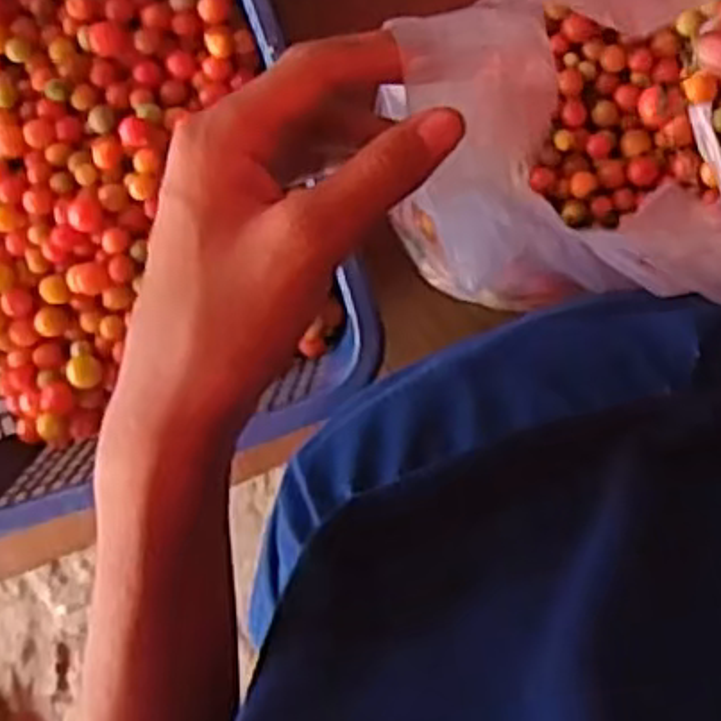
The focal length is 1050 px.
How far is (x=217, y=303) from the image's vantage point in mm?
294

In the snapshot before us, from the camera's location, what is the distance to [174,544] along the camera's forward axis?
31.2 cm

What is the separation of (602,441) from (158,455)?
0.146 metres

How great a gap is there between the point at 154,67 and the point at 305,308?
36.2 cm

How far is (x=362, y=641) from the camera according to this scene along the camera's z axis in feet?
1.034

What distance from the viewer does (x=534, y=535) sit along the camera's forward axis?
0.328 metres

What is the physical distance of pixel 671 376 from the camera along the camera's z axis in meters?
0.408

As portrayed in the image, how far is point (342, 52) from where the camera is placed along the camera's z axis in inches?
12.34

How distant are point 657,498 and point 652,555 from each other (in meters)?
0.028

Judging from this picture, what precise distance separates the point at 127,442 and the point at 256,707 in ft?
0.260

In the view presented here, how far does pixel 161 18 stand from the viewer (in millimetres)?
612

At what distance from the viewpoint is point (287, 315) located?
301mm

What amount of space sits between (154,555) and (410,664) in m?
0.076

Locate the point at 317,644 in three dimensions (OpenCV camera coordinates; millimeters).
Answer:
(-11, 79, 321)

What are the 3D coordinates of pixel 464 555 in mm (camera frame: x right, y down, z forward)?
(33, 58, 334)

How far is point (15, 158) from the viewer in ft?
2.060

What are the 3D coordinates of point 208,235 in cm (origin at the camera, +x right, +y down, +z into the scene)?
(-4.2, -3.6, 29.9)
